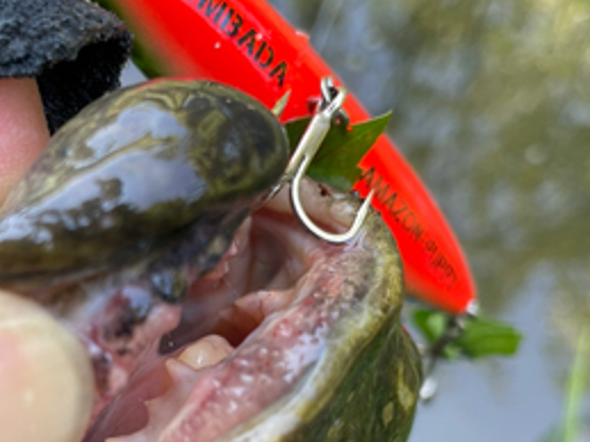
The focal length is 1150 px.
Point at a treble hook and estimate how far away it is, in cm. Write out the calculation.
Pixel: (308, 156)
Opposite edges: (322, 80), (324, 240)
Size in the image = √((324 - 322)² + (240 - 80)²) = 160 px
Physical size ≈ 1.9 cm
Depth = focal length · physical size / size in the image = 1150 · 1.9 / 160 = 13.7 cm
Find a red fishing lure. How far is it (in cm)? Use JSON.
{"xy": [249, 60], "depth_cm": 15.8}
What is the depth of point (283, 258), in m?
0.135
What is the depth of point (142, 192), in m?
0.106
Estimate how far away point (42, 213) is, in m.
0.104
